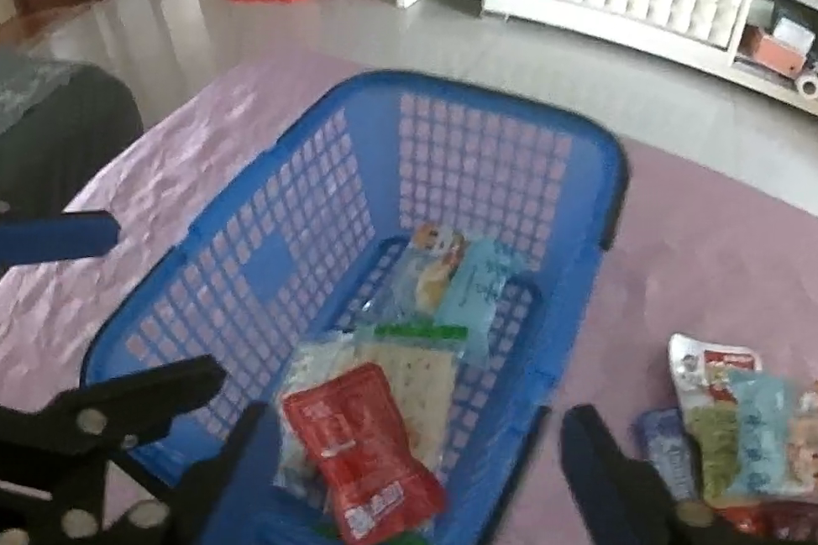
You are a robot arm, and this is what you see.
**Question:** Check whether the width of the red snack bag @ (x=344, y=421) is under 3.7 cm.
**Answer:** Nope

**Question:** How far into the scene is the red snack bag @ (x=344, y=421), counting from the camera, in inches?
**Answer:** The red snack bag @ (x=344, y=421) is at a depth of 10.4 in.

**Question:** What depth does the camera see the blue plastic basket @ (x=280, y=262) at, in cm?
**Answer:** From where the picture was taken, the blue plastic basket @ (x=280, y=262) is about 29.7 cm away.

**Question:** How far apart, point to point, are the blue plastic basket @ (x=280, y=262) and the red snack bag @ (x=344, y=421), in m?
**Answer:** In the real scene, the blue plastic basket @ (x=280, y=262) and the red snack bag @ (x=344, y=421) are separated by 0.101 m, point to point.

